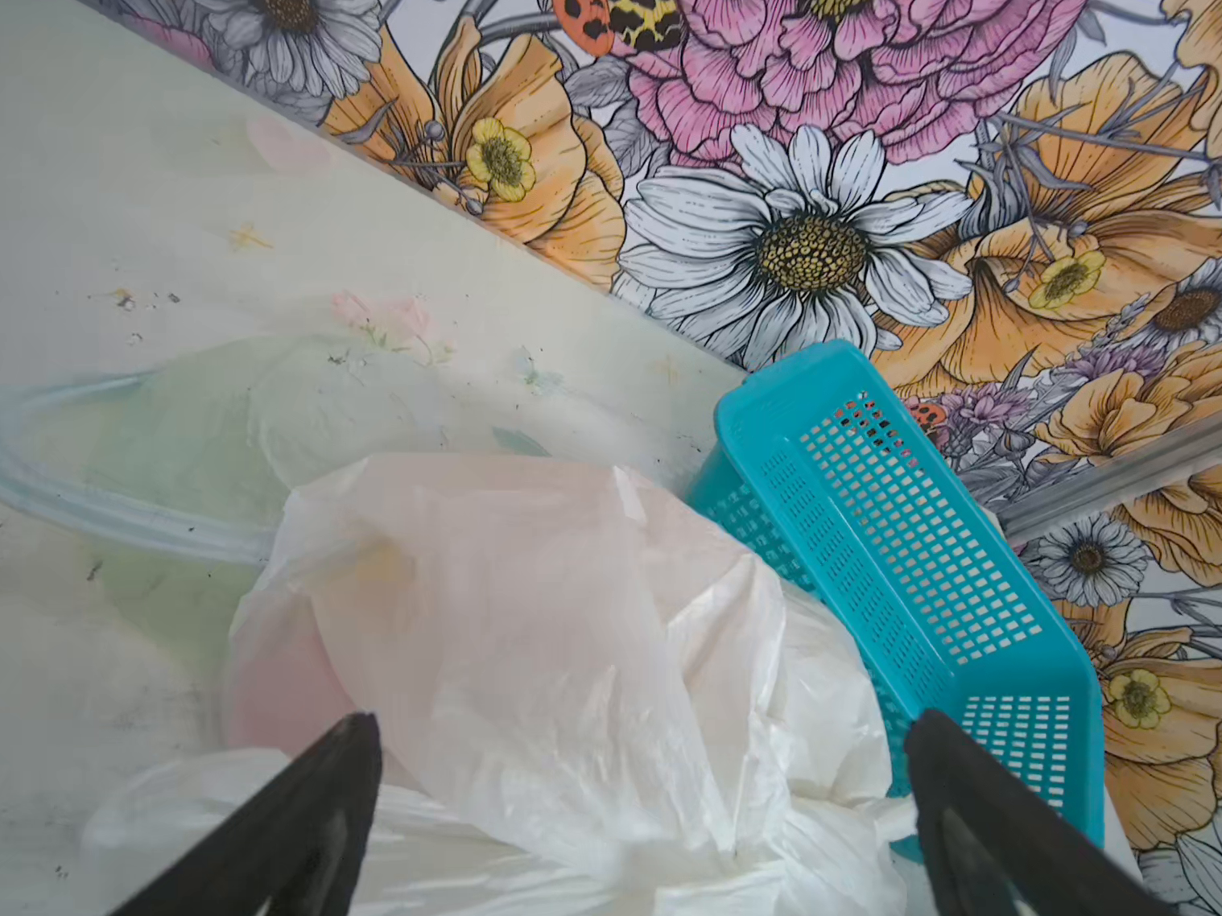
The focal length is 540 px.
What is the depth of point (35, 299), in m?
0.26
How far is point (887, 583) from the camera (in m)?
0.53
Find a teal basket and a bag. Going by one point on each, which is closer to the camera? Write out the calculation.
Teal basket: at (829, 484), depth ≈ 54.3 cm
Bag: at (625, 708), depth ≈ 16.8 cm
Comparison: 16.8 < 54.3
Closer to the camera: bag
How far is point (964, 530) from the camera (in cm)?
49.1
